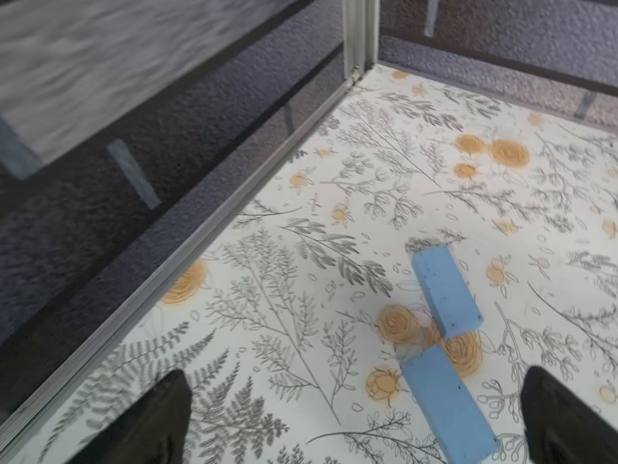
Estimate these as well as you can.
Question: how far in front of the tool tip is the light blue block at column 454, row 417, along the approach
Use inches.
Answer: 2.3 inches

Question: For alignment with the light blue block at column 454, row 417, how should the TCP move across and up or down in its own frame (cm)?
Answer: 6.1 centimetres to the right, then 11.4 centimetres down

